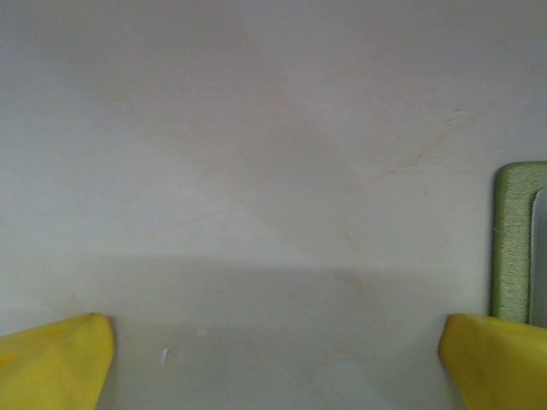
The depth of the point at (134, 194) is 92 millimeters.
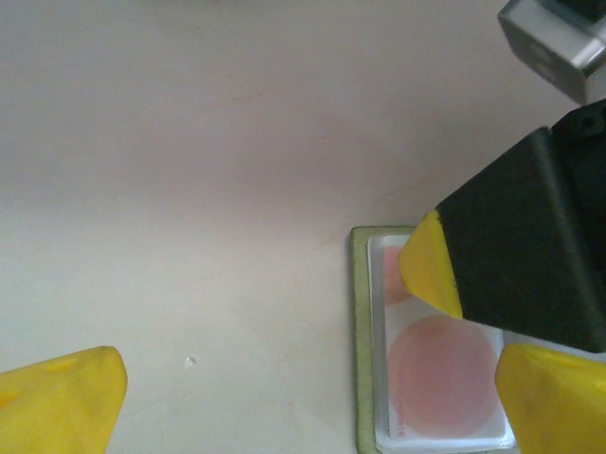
The depth of the point at (195, 326) is 173 millimeters.
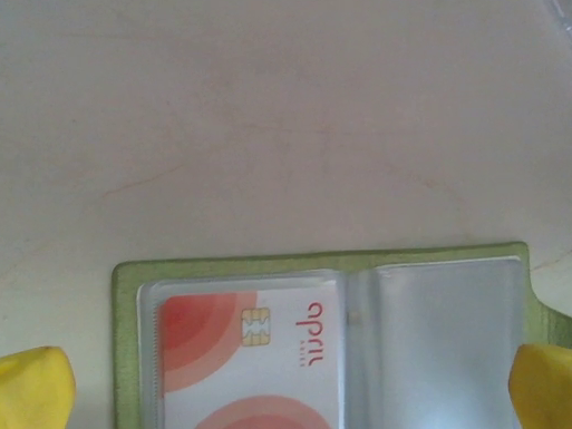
The depth of the point at (51, 207) is 127 millimeters.
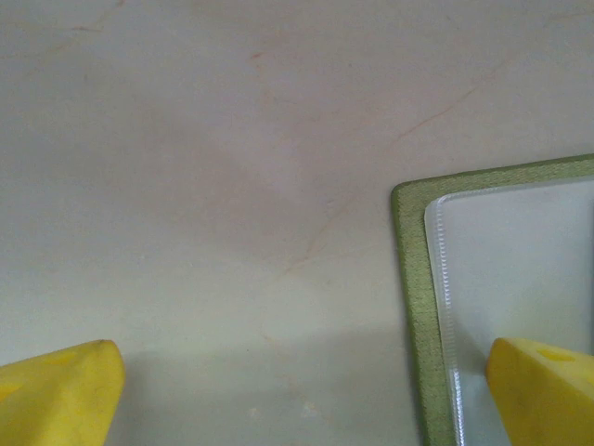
The depth of the point at (24, 252) is 109 millimeters.
